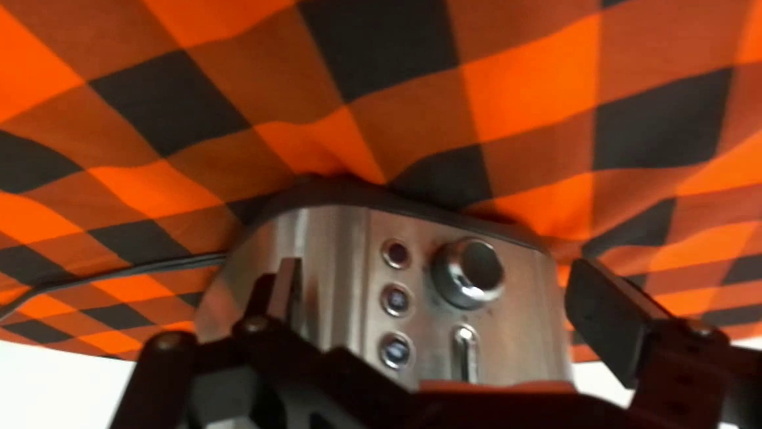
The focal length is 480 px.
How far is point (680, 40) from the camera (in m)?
0.13
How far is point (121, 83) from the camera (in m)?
0.15
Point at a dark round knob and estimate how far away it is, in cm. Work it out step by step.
Location: (468, 274)
Edge pixels: (452, 242), (482, 305)
Span in the image = √((482 - 452)² + (305 - 242)²) = 70 px
True span ≈ 2.4 cm
Distance = focal length · true span / span in the image = 480 · 2.4 / 70 = 16.5 cm
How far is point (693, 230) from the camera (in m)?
0.22
